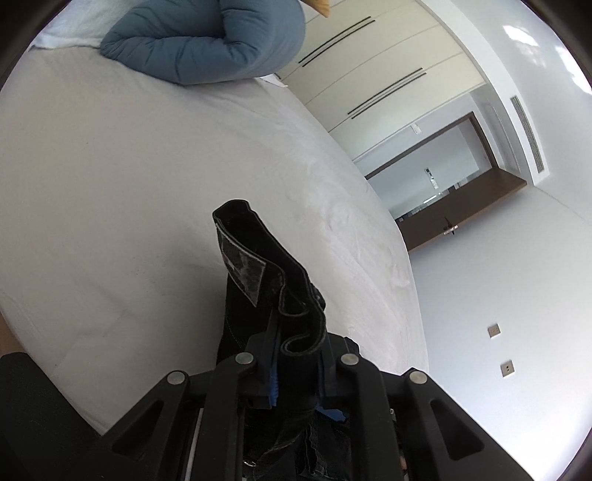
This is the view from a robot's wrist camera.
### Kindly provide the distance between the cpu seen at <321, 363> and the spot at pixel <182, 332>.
No cpu visible.

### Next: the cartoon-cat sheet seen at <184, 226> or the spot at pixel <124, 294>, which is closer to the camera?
Not visible.

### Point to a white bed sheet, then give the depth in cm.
<130, 167>, 21.0 centimetres

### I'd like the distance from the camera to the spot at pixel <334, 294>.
43.7 centimetres.

